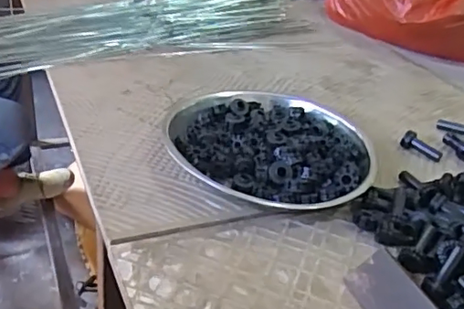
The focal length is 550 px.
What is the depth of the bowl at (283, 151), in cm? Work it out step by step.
Opposite edges: (165, 132), (376, 168)
Real span ≈ 19.4 cm
Span in the image = √((376 − 165)² + (168 − 132)²) = 214 px
Distance from the camera = focal length × real span / span in the image = 550 × 19.4 / 214 = 49.9 cm
